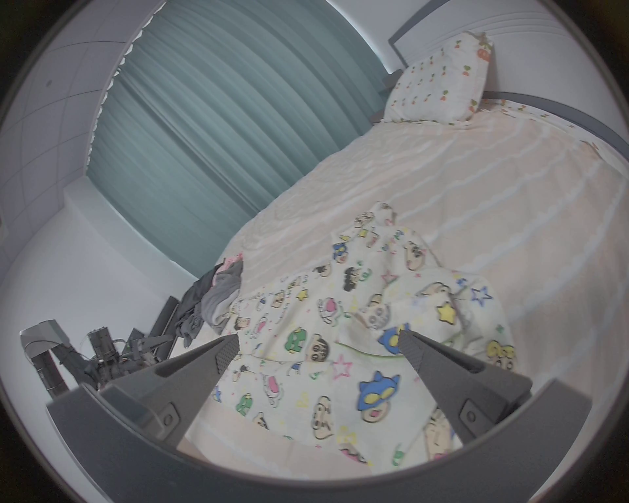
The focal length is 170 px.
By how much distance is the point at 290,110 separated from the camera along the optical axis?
3.617 ft

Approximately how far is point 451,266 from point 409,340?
0.17m

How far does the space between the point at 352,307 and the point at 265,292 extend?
280mm

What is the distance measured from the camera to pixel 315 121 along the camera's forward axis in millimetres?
1167

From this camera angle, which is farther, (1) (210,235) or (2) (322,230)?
(1) (210,235)

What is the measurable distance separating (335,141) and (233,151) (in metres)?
0.90

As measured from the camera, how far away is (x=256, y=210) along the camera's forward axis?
1.66 m

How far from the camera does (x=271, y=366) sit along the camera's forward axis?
0.24 metres

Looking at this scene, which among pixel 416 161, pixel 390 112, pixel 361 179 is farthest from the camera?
pixel 390 112

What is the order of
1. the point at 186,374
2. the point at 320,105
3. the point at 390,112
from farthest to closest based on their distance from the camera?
the point at 320,105 → the point at 390,112 → the point at 186,374

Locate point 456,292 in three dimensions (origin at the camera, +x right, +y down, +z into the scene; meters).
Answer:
(0.153, 0.044, 0.146)

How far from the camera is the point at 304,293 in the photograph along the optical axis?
1.045ft

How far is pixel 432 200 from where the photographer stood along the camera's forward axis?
26.7 centimetres

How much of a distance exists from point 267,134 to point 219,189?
706 mm

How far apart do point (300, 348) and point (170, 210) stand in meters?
2.24

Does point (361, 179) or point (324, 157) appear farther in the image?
point (324, 157)

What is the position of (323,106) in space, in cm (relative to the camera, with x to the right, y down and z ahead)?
(7.6, -114.4, 109.1)

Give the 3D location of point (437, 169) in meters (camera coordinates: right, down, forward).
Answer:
(0.274, -0.183, 0.302)

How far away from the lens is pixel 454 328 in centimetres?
12.0

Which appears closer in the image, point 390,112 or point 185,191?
point 390,112

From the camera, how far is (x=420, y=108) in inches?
18.50

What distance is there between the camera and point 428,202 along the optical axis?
0.27 m

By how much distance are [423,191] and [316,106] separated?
131.0 cm
